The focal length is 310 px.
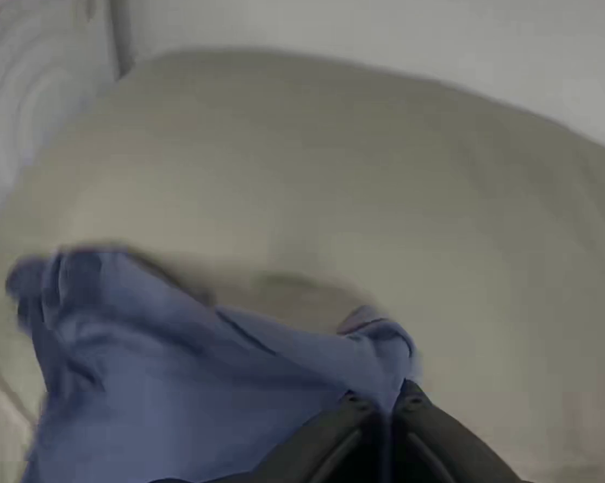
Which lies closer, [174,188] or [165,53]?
[174,188]

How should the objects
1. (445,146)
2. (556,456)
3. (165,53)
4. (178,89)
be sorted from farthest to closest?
(165,53), (178,89), (445,146), (556,456)

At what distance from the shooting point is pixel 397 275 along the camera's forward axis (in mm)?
311

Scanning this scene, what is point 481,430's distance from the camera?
208 mm

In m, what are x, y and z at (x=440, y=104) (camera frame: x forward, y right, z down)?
(0.587, 0.284, -0.309)

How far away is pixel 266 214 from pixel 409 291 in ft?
0.602

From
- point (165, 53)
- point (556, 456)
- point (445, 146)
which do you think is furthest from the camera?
point (165, 53)

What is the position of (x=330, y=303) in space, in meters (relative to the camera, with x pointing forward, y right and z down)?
(0.292, 0.025, 0.059)

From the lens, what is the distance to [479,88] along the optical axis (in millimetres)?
683

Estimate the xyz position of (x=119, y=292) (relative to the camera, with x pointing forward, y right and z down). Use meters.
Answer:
(0.283, -0.189, 0.047)

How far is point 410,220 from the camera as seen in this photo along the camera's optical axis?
0.359m

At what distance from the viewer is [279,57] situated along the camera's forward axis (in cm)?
70.9

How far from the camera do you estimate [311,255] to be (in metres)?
0.326

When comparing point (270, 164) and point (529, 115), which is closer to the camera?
point (270, 164)

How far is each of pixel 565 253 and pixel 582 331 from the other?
131 millimetres

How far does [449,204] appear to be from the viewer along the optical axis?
1.248 feet

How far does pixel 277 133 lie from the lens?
0.468m

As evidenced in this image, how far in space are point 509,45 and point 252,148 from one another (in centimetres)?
70.4

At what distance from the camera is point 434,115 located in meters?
0.546

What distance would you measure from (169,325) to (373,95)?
1.826 feet

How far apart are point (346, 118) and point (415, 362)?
41.7cm

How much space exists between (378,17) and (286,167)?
0.540 m

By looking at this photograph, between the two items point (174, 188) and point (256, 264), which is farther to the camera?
point (174, 188)
